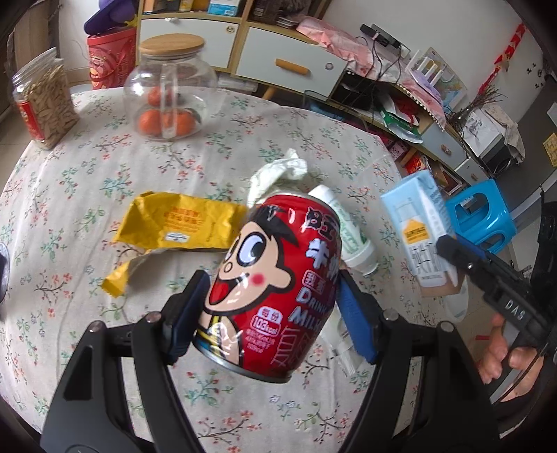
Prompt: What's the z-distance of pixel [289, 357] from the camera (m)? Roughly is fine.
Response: The camera is 0.07 m from pixel [289, 357].

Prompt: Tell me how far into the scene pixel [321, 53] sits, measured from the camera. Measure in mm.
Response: I'd estimate 551 mm.

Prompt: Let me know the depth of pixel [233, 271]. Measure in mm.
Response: About 89 mm from the camera.

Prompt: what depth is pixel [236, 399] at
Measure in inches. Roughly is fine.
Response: It's 5 in away.

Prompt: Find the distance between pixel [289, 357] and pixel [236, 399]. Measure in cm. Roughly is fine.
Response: That's roughly 13 cm.

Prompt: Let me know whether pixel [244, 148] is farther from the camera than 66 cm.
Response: no

